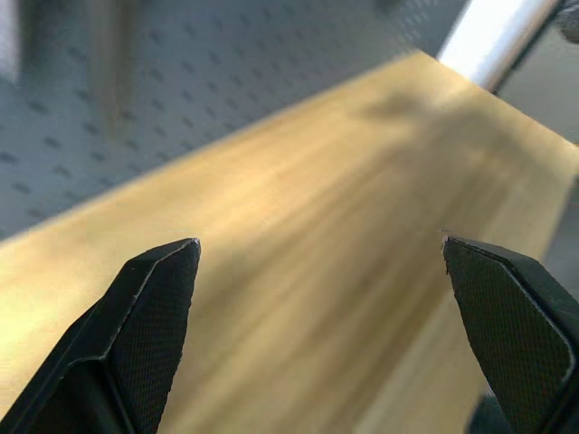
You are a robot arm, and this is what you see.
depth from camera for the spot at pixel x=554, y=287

Approximately 6.9 cm.

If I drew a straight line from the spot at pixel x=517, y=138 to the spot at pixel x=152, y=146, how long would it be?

Approximately 46.3 cm.

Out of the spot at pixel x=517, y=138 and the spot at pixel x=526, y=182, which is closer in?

The spot at pixel x=526, y=182.

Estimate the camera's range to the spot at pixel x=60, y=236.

Approximately 24.8 cm.

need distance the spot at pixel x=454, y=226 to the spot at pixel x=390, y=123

Approximately 15.1 cm.

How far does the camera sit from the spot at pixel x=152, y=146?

Approximately 30.4 cm.

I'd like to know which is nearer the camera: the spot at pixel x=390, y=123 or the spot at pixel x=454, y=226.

The spot at pixel x=454, y=226.

